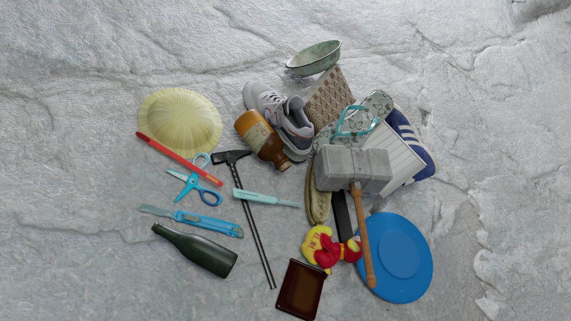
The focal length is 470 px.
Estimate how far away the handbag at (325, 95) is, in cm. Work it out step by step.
Opposite edges: (304, 112), (348, 85)
Actual size parallel to the image plane: about 13.1 cm
Size in the image = sqrt((348 - 304)^2 + (112 - 85)^2) = 52 px
Depth = focal length * actual size / size in the image = 470 * 13.1 / 52 = 118.4 cm
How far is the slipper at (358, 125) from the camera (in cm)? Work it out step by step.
Opposite edges: (315, 152), (383, 91)
Actual size parallel to the image plane: about 22.5 cm
Size in the image = sqrt((383 - 315)^2 + (152 - 91)^2) = 91 px
Depth = focal length * actual size / size in the image = 470 * 22.5 / 91 = 116.2 cm
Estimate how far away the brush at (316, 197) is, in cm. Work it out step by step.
Opposite edges: (315, 155), (315, 225)
Actual size parallel to the image plane: about 16.3 cm
Size in the image = 225 - 155 = 70 px
Depth = focal length * actual size / size in the image = 470 * 16.3 / 70 = 109.4 cm
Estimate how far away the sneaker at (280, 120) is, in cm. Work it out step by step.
Opposite edges: (247, 82), (308, 155)
Actual size parallel to the image plane: about 22.4 cm
Size in the image = sqrt((308 - 247)^2 + (155 - 82)^2) = 95 px
Depth = focal length * actual size / size in the image = 470 * 22.4 / 95 = 110.8 cm
